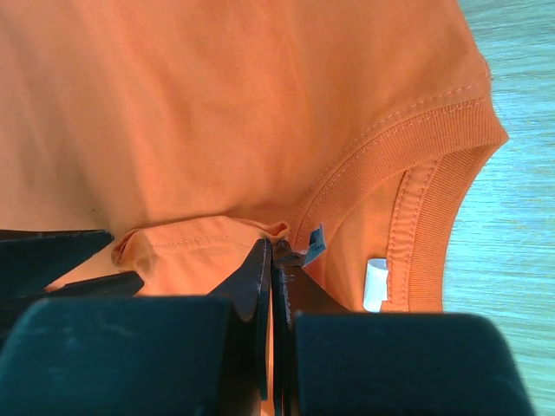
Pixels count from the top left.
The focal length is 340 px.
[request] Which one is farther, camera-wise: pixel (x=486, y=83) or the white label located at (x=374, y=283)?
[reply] The white label located at (x=374, y=283).
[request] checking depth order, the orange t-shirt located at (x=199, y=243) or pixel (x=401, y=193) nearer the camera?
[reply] Pixel (x=401, y=193).
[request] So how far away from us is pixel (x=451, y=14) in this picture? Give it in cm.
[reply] Approximately 12.2 cm.
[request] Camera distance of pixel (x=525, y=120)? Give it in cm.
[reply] Approximately 13.6 cm.
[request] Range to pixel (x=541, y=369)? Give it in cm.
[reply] Approximately 17.5 cm.
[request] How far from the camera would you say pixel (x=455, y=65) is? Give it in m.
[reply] Approximately 0.126 m.
